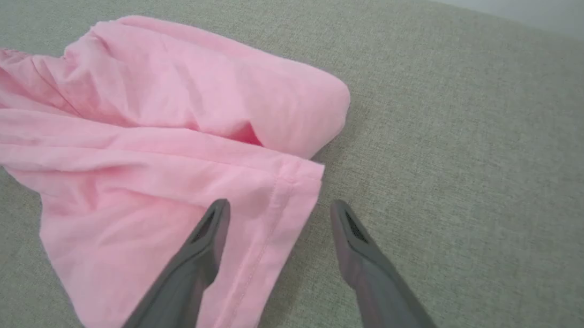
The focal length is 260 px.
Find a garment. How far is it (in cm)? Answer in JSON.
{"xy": [154, 141], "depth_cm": 14.8}
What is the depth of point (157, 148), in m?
0.146
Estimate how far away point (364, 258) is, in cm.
8.1
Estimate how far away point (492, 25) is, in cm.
22.0
